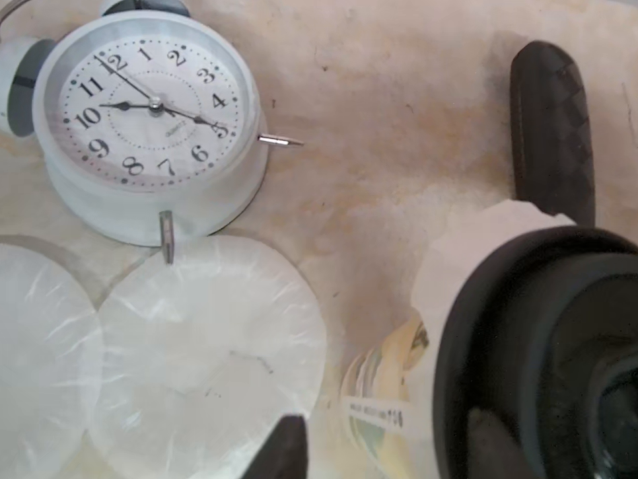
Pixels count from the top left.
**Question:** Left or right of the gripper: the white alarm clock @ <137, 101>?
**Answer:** left

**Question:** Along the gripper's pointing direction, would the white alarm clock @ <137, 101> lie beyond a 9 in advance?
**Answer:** no

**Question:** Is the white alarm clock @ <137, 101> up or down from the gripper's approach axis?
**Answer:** up

